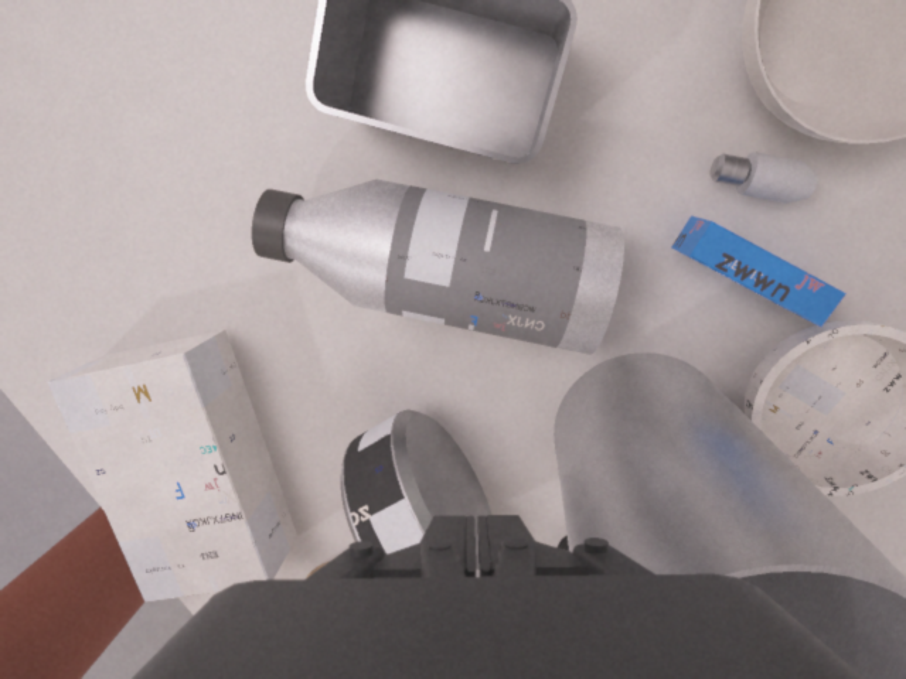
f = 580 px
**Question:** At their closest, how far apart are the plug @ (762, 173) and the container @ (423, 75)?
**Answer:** roughly 7.5 centimetres

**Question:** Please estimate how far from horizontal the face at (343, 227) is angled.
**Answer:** roughly 33°

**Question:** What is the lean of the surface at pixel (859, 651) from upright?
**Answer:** roughly 0°

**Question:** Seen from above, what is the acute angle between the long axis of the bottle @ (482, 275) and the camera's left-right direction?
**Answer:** roughly 11°

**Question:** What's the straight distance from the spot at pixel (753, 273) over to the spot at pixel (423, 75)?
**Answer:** roughly 16.4 centimetres

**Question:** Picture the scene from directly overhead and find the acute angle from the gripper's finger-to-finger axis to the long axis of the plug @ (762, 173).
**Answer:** roughly 13°

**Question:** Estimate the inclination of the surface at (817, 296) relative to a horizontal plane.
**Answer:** roughly 0°

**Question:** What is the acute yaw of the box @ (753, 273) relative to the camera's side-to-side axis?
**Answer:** roughly 27°

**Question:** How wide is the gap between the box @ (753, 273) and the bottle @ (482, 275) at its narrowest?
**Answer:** roughly 3.0 centimetres

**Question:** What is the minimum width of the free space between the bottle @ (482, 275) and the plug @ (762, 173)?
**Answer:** roughly 4.7 centimetres

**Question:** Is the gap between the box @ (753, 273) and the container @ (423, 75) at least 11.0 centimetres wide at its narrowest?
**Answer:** no

